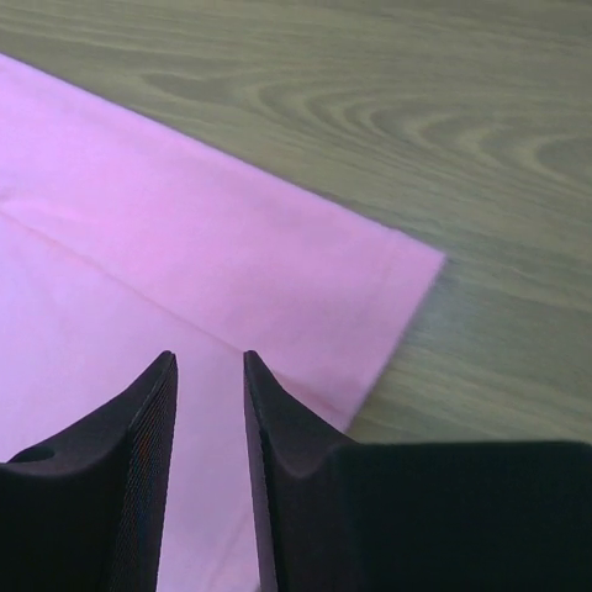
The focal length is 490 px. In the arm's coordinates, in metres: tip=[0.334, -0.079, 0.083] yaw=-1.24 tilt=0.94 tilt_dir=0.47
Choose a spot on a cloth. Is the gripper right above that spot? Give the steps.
Cloth: at (32, 239)
Going straight down, the gripper lands at: (246, 350)
Error right in the picture ≈ -0.107 m
Error up in the picture ≈ 0.056 m
Picture right, in the arm's axes = (cos(yaw), sin(yaw)) = (cos(-1.24), sin(-1.24)) = (0.325, -0.946)
Picture up, in the arm's axes = (-sin(yaw), cos(yaw)) = (0.946, 0.325)
Move = error right × picture right + error up × picture up = -0.107 × (0.325, -0.946) + 0.056 × (0.946, 0.325) = (0.018, 0.119) m
Goal = tip + move = (0.334, -0.079) + (0.018, 0.119) = (0.352, 0.040) m
Distance to move = √(0.018² + 0.119²) = 0.120 m
Lined up (within 0.02 m)? 0.120 ≥ 0.02, so no
